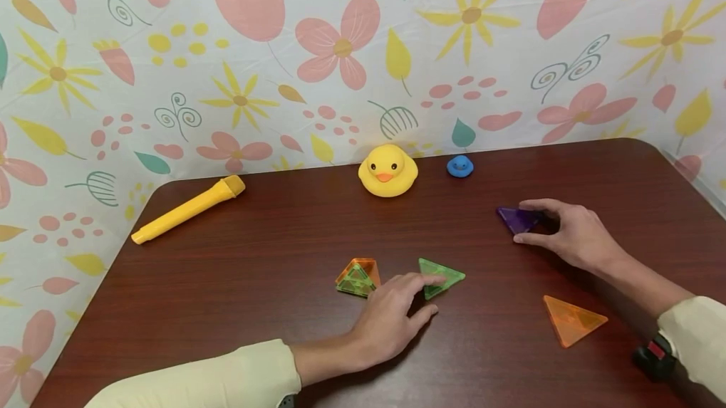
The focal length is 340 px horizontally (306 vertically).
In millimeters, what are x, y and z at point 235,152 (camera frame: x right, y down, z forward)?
(-257, -115, 663)

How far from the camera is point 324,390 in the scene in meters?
0.433

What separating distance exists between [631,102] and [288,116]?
0.575 metres

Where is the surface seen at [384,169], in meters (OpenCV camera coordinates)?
(0.036, -0.066, 0.578)

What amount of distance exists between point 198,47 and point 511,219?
55.8 centimetres

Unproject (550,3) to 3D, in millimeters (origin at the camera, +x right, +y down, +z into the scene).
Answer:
(226, -269, 419)

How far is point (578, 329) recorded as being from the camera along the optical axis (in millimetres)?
441

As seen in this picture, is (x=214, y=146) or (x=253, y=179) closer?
(x=214, y=146)

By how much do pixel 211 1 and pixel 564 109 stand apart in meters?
0.576

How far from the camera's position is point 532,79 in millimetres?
521

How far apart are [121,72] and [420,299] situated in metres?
0.609

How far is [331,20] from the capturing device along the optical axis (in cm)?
43.9

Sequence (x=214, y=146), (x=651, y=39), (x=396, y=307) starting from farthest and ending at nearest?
(x=214, y=146), (x=651, y=39), (x=396, y=307)

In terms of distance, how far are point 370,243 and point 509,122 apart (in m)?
0.337

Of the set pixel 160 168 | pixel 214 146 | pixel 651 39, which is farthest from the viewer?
pixel 160 168

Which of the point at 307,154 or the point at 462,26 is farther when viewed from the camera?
the point at 307,154

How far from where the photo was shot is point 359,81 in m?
0.529

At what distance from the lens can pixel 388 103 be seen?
0.580m

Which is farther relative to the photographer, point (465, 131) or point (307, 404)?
point (465, 131)

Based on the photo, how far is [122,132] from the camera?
61.7 centimetres

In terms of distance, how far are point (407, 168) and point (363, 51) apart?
0.739 feet

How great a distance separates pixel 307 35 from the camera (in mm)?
454

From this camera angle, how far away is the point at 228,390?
1.095ft
